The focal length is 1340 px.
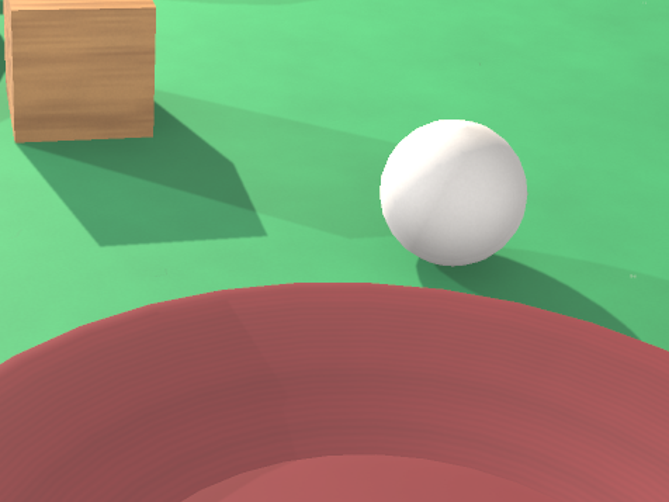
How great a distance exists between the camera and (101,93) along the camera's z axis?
0.448 meters

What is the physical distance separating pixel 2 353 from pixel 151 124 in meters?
0.138

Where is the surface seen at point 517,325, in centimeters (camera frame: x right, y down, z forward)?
(4.5, 1.8, 33.5)

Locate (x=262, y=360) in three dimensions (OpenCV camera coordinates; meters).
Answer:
(-0.017, 0.026, 0.323)

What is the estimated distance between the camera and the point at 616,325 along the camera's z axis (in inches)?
14.89

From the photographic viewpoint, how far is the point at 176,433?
304mm

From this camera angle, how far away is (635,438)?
0.311 metres

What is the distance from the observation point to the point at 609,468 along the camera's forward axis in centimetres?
30.7

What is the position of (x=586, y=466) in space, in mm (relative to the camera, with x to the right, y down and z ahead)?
(57, 49, 309)

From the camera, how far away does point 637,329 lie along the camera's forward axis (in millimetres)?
377

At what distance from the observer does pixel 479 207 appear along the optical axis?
0.374 meters

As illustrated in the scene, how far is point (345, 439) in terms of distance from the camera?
1.029 ft

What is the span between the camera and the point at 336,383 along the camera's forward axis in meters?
0.323
